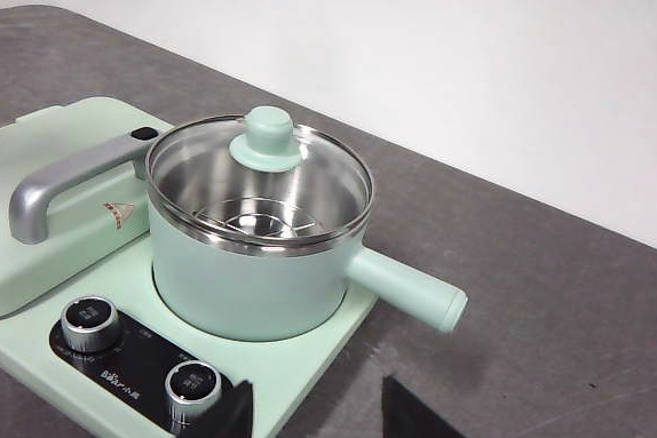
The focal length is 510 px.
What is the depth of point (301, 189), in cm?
40.1
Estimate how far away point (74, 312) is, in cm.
32.9
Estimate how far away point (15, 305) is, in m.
0.342
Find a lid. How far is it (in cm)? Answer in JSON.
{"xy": [305, 199], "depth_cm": 40.4}
